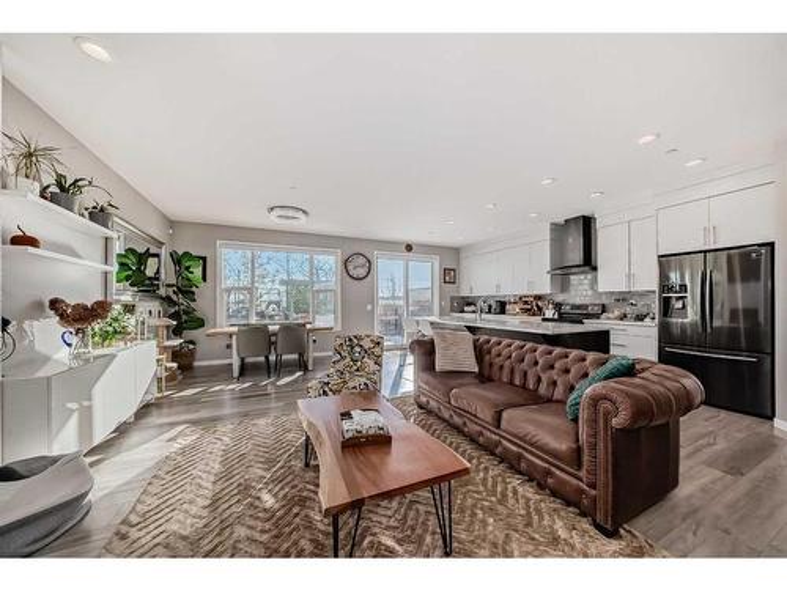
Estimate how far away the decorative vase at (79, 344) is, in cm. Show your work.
Endpoints: (78, 327), (81, 365)
Physical size: about 27.9 cm
Apparent size = sqrt((81 - 78)^2 + (365 - 327)^2) = 38 px
Focal length: about 310 px
Depth = focal length * physical size / apparent size = 310 * 27.9 / 38 = 227.6 cm
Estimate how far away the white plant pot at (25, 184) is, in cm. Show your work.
Endpoints: (9, 181), (40, 189)
Physical size: about 18.5 cm
Apparent size = sqrt((40 - 9)^2 + (189 - 181)^2) = 32 px
Depth = focal length * physical size / apparent size = 310 * 18.5 / 32 = 179.2 cm
